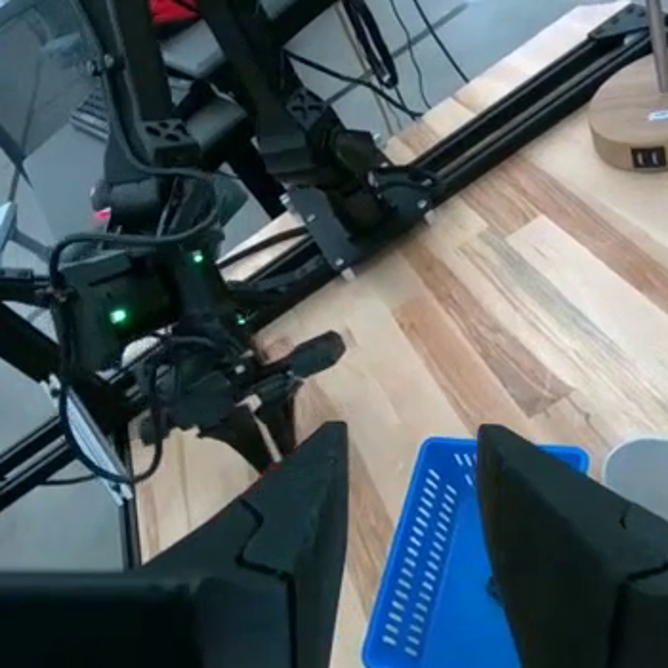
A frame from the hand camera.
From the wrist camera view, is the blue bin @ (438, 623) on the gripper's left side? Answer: nope
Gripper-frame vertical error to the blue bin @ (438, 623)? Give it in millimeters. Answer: down by 264 millimeters
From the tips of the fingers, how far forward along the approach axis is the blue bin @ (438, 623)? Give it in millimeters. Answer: 225 millimeters
